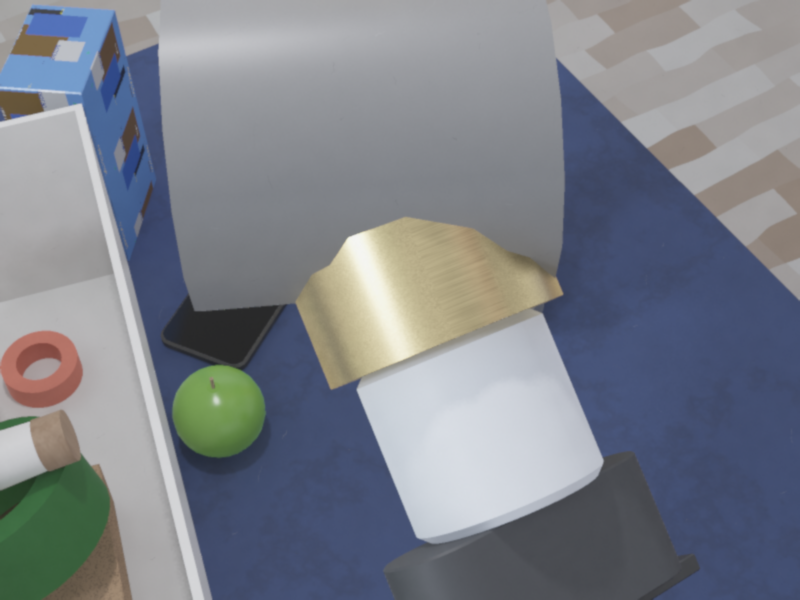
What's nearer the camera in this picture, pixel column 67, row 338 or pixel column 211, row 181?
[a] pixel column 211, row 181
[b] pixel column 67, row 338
a
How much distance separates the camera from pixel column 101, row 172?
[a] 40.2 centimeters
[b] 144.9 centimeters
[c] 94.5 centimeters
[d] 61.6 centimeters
c
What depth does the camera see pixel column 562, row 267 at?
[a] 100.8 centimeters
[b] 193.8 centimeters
a
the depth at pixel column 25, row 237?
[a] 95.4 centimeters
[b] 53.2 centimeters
a
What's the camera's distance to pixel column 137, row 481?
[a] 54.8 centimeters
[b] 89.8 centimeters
b
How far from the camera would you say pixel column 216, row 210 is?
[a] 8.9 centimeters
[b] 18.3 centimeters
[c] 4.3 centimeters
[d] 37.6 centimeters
d
